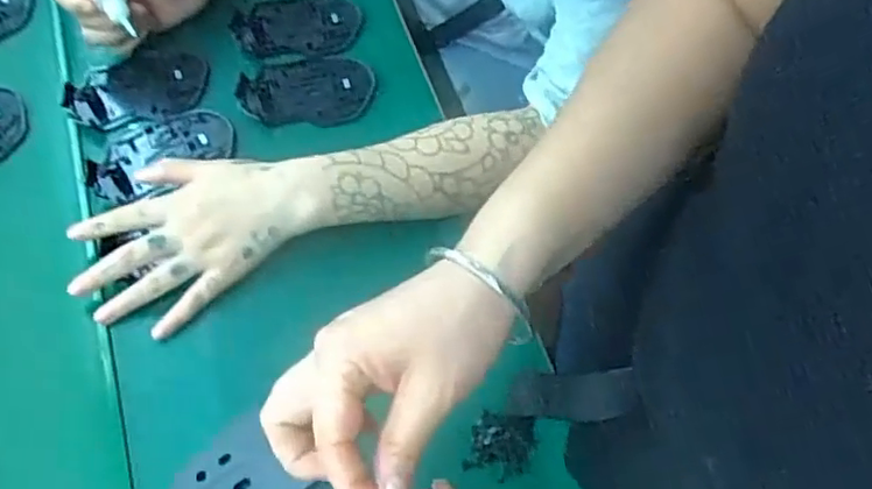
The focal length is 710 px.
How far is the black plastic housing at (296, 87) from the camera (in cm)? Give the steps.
Opposite edges: (235, 91), (375, 91)
True size ≈ 12.3 cm
Apparent size = 375 − 235 = 140 px
Distance = focal length × true size ÷ apparent size = 710 × 12.3 ÷ 140 = 62.4 cm
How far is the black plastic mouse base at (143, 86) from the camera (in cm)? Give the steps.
Opposite edges: (60, 104), (209, 70)
True size ≈ 13.1 cm
Apparent size = √((209 − 60)² + (104 − 70)²) = 153 px
Distance = focal length × true size ÷ apparent size = 710 × 13.1 ÷ 153 = 60.8 cm
